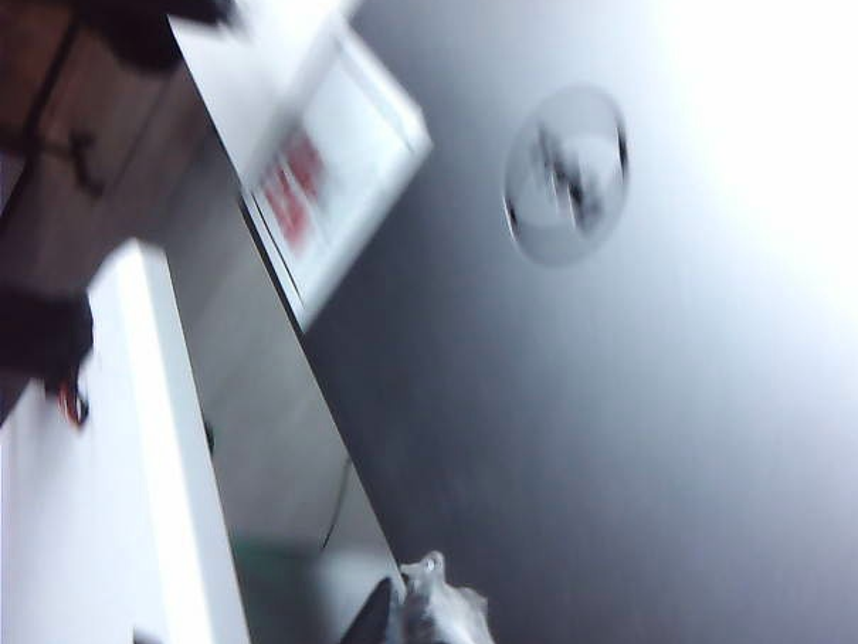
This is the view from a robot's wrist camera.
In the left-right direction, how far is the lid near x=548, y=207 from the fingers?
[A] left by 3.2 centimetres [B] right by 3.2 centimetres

B

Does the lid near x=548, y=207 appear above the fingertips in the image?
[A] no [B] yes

B

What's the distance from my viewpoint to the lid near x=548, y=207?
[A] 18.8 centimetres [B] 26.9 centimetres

A

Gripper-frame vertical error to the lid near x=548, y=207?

up by 1.4 centimetres

